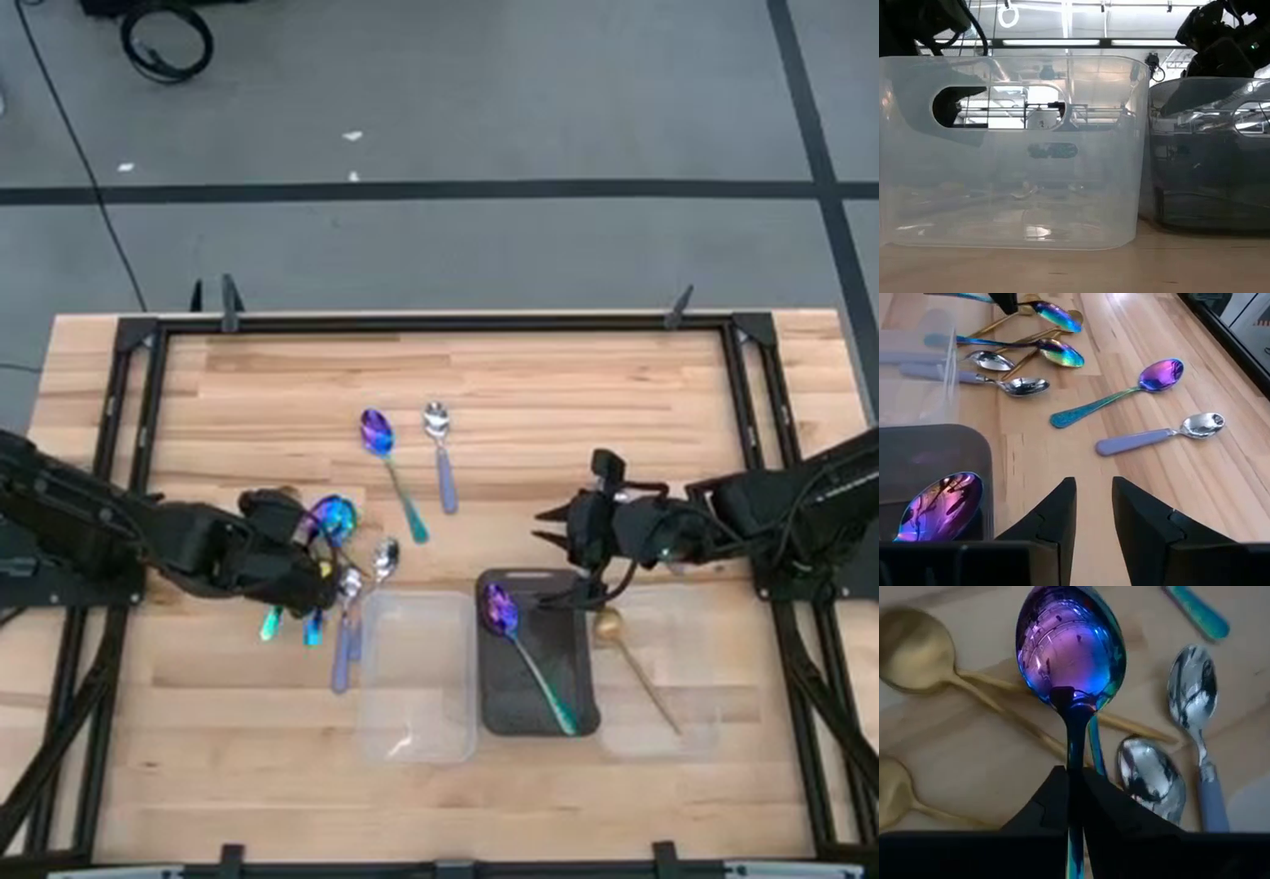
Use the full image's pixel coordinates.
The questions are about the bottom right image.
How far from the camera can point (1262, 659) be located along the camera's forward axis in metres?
0.204

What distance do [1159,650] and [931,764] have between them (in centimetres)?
15.8

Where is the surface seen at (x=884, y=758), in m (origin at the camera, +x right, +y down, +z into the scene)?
(-0.089, 0.012, 0.115)

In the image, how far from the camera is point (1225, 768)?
18.4 centimetres

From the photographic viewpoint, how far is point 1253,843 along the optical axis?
0.122 feet

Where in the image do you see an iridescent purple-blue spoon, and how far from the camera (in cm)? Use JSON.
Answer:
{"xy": [1069, 646], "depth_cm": 9.4}

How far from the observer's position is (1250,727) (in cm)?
19.4

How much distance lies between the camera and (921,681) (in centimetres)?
12.5

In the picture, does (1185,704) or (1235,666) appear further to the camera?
(1235,666)

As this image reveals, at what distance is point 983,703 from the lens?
144 millimetres

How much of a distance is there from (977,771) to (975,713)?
0.106 ft

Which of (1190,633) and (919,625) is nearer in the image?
(919,625)

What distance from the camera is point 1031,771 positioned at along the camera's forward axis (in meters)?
0.148

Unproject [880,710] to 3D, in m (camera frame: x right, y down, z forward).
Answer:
(-0.101, -0.011, 0.129)

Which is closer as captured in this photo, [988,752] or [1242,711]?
[988,752]

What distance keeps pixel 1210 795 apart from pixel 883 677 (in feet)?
0.636

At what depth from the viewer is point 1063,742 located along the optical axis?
6.11 inches

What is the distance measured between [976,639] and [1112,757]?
10.6cm
